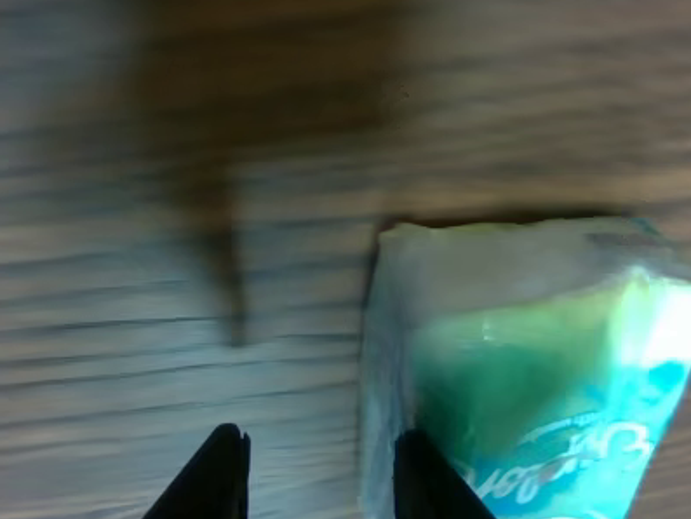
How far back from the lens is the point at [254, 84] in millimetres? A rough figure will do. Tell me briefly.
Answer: The depth at the point at [254, 84] is 85 mm.
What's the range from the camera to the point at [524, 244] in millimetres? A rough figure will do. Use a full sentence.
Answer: In this image, the depth of the point at [524, 244] is roughly 98 mm.
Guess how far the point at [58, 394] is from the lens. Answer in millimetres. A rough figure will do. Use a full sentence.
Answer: The z-distance from the camera to the point at [58, 394] is 108 mm.
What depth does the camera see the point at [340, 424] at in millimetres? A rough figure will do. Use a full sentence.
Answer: In camera coordinates, the point at [340, 424] has a depth of 125 mm.
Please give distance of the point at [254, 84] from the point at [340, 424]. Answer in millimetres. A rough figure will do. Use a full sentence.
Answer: The real-world distance between the point at [254, 84] and the point at [340, 424] is approximately 76 mm.
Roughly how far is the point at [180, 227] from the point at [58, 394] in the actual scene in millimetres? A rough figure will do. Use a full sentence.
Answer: distance from the point at [180, 227] to the point at [58, 394] is roughly 44 mm
